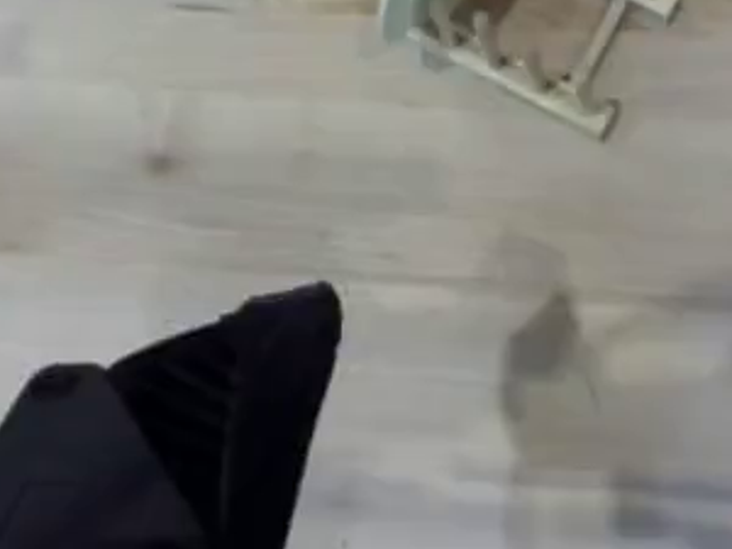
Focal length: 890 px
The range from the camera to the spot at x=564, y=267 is 42.8 cm.
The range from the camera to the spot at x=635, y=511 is 41.1 cm.
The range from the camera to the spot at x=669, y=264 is 41.5 cm.
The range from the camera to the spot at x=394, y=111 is 45.7 cm.
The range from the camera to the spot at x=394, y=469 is 44.4 cm.
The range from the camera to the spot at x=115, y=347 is 48.8 cm.
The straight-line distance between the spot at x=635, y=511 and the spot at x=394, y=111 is 23.0 cm.
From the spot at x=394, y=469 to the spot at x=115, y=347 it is 15.7 cm.
